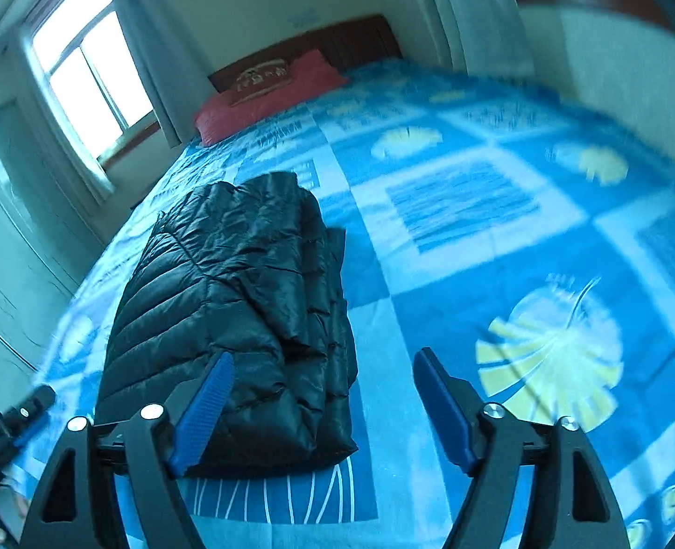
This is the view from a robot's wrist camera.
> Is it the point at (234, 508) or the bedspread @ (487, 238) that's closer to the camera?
The point at (234, 508) is closest.
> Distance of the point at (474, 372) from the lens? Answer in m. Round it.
It's roughly 0.19 m from the lens.
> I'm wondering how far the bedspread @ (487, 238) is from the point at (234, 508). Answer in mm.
I get 333 mm.
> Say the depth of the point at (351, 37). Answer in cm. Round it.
Depth: 131 cm.
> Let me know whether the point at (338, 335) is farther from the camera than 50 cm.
No.
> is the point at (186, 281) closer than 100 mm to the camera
No.
